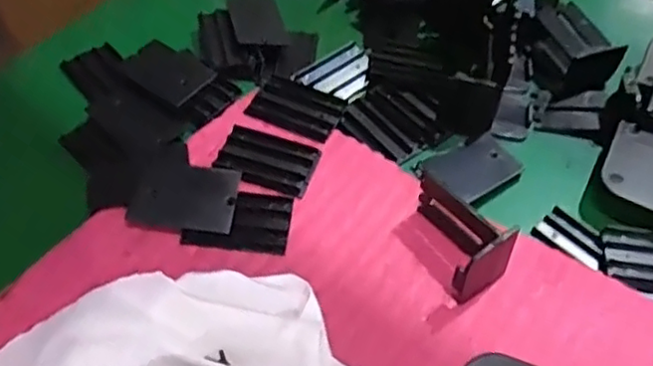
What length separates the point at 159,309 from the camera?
1.011 ft

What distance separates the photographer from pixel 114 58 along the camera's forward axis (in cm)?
41.8

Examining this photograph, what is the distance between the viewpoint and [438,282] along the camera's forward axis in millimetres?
332

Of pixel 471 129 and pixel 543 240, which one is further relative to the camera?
pixel 471 129

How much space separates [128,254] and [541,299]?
20.7 centimetres

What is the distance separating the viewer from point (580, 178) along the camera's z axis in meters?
0.39

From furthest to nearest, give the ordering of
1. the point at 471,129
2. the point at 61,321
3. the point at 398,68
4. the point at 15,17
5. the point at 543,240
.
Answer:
the point at 15,17, the point at 398,68, the point at 471,129, the point at 543,240, the point at 61,321

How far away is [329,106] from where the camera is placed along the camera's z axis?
401 mm

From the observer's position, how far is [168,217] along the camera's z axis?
0.35 metres

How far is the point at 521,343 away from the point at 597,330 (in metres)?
0.04

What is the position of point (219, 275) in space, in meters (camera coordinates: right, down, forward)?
(-0.051, 0.044, 0.315)

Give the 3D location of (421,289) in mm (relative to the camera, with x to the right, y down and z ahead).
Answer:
(48, 54, 331)

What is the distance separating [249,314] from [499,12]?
0.25 m

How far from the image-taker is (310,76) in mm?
420

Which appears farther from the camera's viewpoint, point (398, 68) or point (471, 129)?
point (398, 68)

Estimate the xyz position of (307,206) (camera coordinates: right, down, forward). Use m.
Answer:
(-0.011, 0.013, 0.358)

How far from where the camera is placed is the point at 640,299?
325mm

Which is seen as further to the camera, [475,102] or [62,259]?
[475,102]

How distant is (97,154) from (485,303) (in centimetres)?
22.6

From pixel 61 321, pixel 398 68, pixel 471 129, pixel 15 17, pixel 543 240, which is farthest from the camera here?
pixel 15 17

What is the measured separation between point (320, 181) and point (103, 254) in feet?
0.39

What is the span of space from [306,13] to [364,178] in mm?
152

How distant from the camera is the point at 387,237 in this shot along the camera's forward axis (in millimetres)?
350
